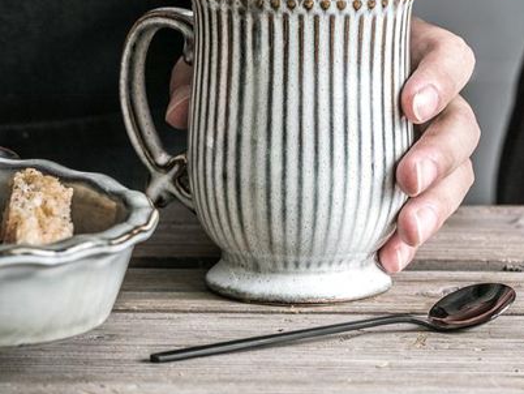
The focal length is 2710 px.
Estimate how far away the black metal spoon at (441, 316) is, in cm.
98.5
